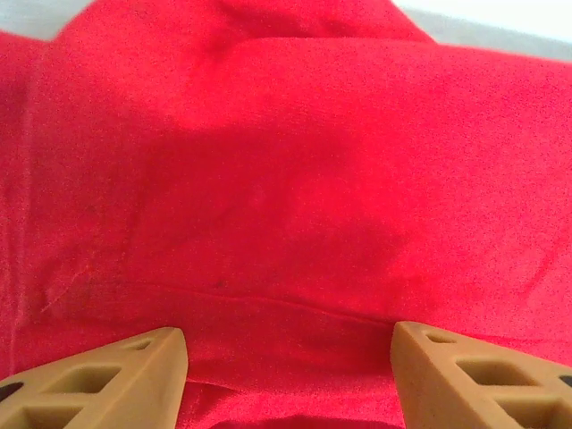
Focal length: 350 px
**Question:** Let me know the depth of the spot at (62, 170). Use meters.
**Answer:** Approximately 0.088 meters.

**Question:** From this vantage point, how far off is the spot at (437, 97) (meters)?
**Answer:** Close to 0.095 meters.

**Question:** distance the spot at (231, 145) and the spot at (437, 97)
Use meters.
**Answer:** ~0.058 meters

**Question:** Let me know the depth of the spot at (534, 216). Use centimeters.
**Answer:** The spot at (534, 216) sits about 9.1 centimeters away.

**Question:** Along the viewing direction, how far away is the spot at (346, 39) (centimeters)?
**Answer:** Close to 9.4 centimeters.

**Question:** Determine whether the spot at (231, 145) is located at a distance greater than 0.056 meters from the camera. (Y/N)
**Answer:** Y.

